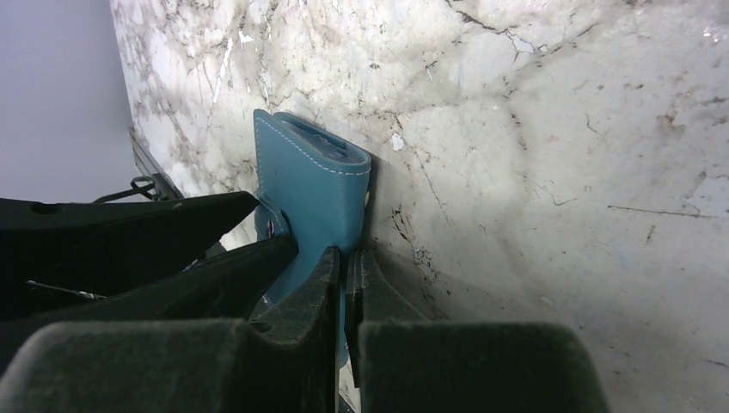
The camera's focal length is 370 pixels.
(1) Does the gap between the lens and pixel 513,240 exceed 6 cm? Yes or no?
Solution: yes
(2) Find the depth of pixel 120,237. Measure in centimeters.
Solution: 14.7 cm
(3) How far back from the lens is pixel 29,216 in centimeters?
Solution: 12.9 cm
